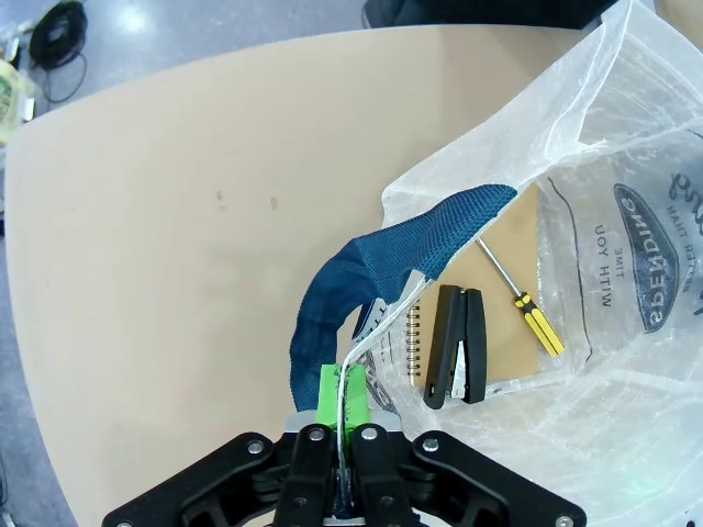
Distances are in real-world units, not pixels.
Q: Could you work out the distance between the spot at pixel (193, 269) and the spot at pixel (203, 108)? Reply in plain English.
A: About 17.9 centimetres apart.
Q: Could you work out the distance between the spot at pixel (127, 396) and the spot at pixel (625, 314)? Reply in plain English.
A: About 52.0 centimetres apart.
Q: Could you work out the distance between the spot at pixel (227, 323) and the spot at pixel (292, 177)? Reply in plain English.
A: About 16.3 centimetres apart.
